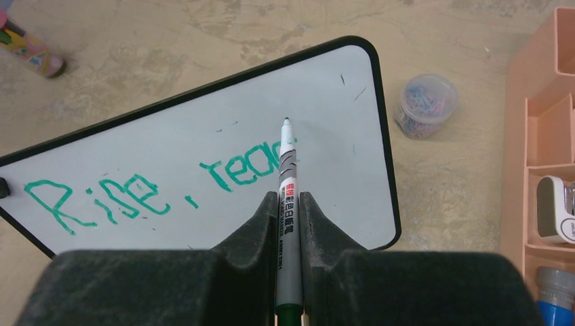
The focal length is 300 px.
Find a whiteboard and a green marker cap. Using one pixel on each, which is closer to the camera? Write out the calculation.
Whiteboard: pixel (152, 181), depth ≈ 22.2 cm
Green marker cap: pixel (288, 310), depth ≈ 8.8 cm
Comparison: 8.8 < 22.2
Closer: green marker cap
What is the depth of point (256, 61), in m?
0.43
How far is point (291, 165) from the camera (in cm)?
15.8
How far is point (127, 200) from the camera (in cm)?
22.7
